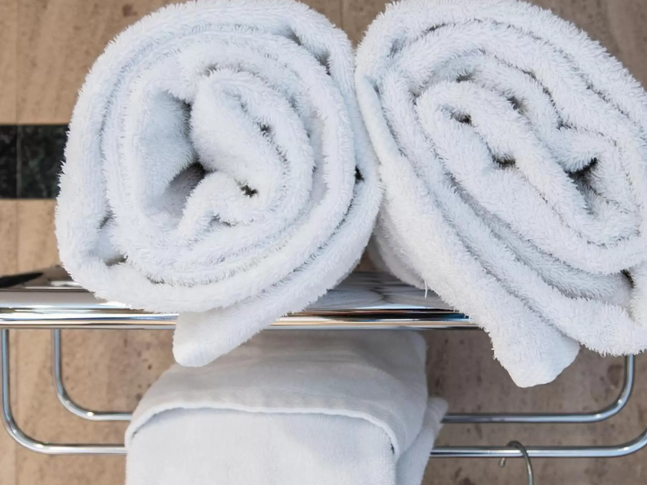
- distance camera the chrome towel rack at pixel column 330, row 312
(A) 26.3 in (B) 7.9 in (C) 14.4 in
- (A) 26.3 in
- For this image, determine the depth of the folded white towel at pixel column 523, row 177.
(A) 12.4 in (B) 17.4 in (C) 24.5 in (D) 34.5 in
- (C) 24.5 in
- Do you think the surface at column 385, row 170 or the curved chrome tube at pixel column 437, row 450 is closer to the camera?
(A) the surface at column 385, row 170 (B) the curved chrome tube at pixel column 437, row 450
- (A) the surface at column 385, row 170
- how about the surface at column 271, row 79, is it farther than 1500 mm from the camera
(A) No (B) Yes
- (A) No
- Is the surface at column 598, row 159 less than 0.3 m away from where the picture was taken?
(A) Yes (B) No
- (B) No
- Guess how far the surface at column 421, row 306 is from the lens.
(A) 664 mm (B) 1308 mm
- (A) 664 mm
